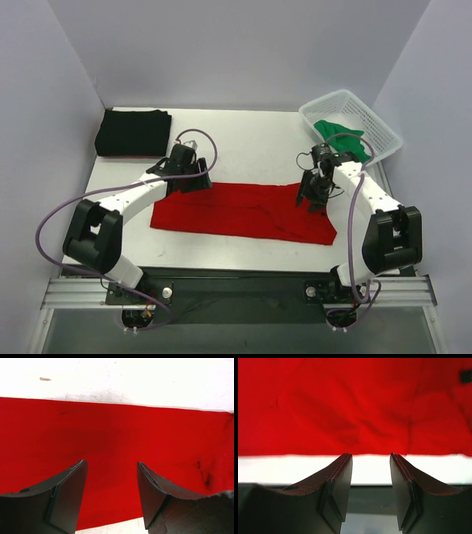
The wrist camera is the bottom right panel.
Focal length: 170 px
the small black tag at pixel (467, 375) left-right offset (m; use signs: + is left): -0.10
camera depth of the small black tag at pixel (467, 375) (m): 0.16
